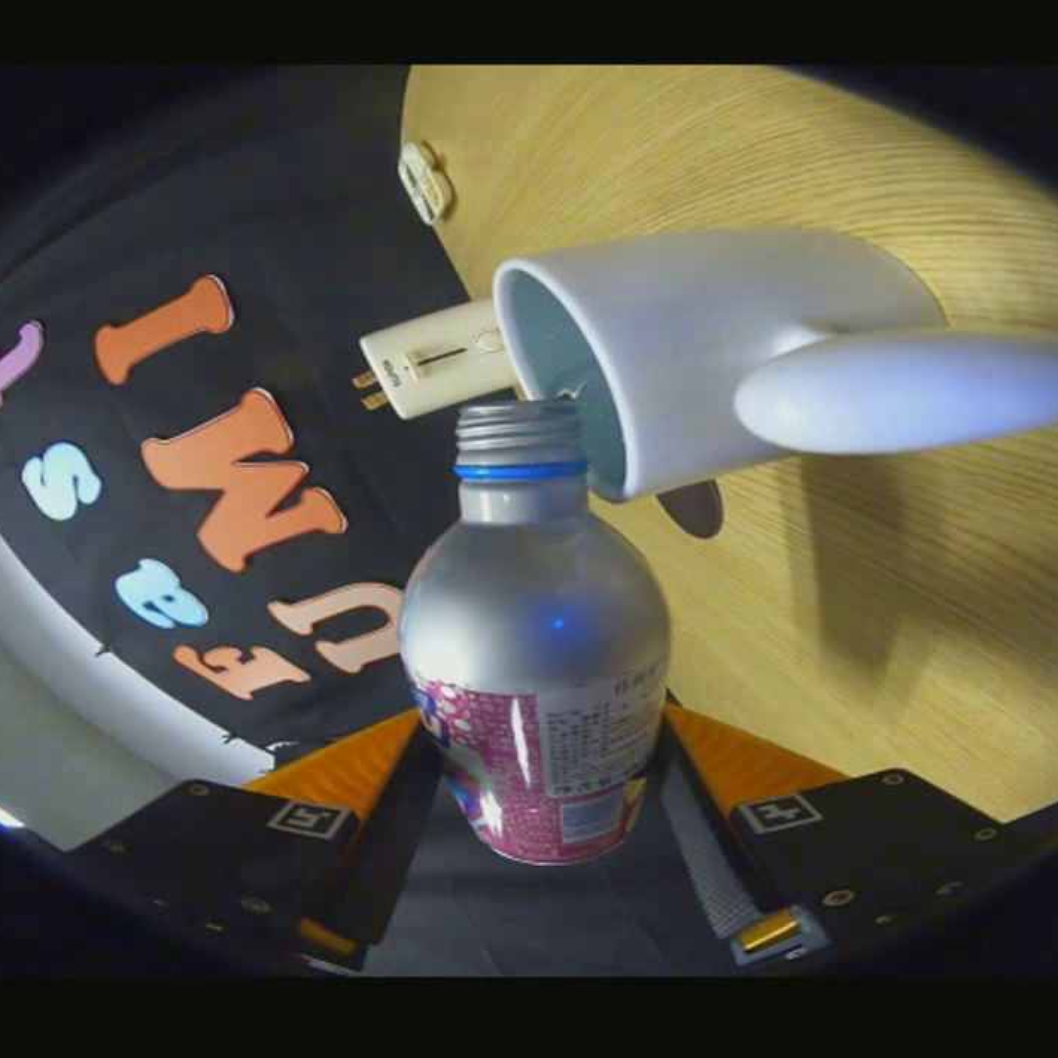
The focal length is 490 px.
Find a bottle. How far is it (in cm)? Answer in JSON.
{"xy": [532, 623], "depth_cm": 9.5}
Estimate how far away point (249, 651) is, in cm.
108.9
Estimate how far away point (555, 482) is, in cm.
10.1
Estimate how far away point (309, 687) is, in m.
1.231
